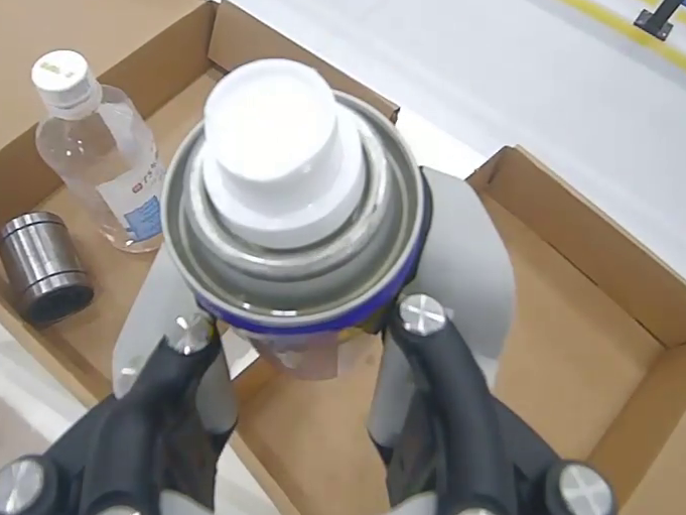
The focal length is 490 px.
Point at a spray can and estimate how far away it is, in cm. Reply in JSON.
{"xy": [289, 196], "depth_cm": 6.5}
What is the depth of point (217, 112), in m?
0.065
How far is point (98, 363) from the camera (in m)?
0.356
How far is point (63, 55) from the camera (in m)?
0.256
